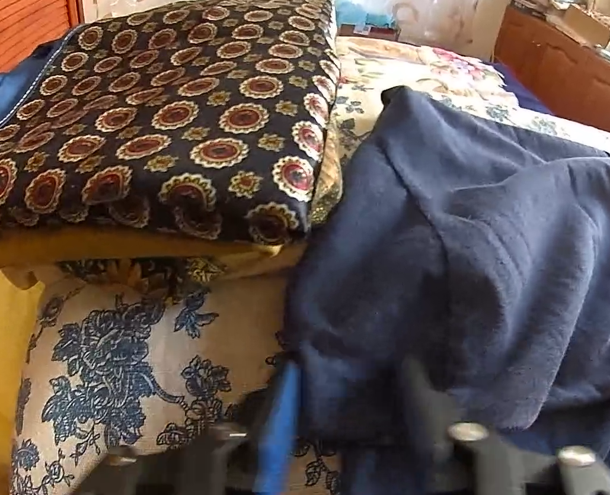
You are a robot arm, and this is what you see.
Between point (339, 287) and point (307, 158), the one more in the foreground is point (307, 158).
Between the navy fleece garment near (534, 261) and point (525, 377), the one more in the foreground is point (525, 377).
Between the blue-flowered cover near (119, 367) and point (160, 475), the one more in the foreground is point (160, 475).
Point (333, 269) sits 0.13 m from the camera.
